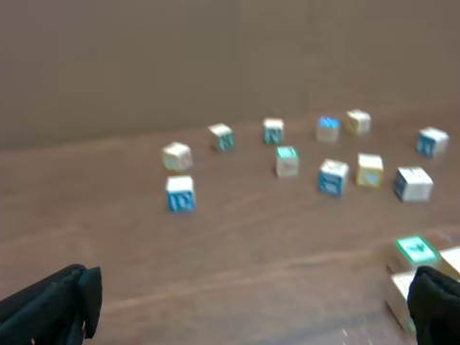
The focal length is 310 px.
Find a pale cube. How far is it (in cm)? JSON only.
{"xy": [413, 185], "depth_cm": 37.4}
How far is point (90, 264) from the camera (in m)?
0.318
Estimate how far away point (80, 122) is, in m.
0.575
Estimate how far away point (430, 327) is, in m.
0.083
